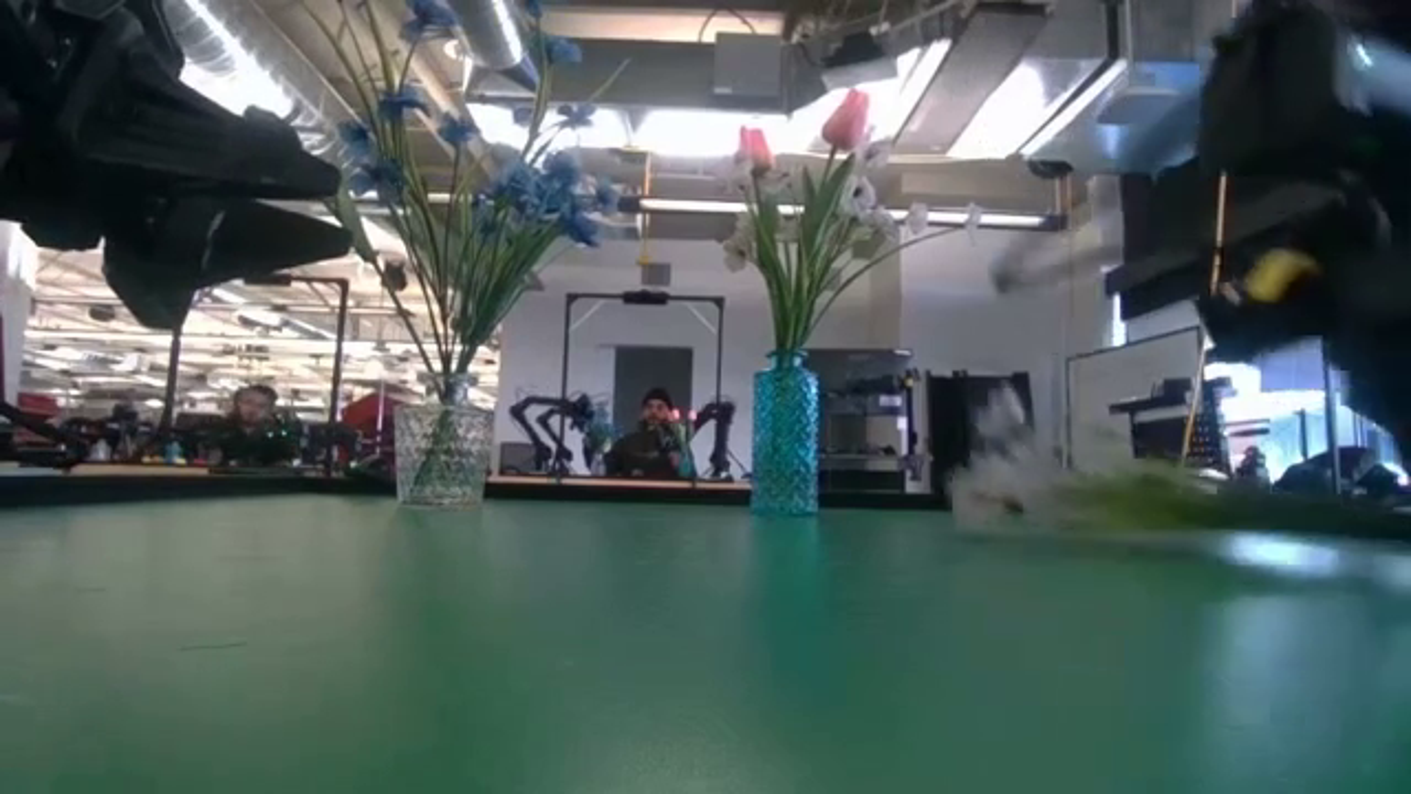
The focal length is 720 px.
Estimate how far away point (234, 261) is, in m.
0.30
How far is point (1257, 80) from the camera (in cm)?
30.3
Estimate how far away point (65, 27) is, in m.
0.23
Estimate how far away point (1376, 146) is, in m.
0.30
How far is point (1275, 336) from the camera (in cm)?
34.7
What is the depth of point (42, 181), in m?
0.26
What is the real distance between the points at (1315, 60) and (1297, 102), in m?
0.02
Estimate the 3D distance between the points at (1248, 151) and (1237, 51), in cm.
4.7
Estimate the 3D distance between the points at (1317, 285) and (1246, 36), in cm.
11.4
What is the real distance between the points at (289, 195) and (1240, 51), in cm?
40.0
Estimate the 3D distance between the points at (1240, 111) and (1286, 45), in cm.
2.7
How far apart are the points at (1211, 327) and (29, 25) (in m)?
0.48
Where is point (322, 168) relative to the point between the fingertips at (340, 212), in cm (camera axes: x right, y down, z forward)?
0.4, -1.1, -2.2
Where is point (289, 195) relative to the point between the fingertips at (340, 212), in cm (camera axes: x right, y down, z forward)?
-0.6, 0.0, -2.6
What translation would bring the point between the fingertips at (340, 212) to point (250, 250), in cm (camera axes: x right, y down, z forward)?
-4.1, 1.4, 0.5
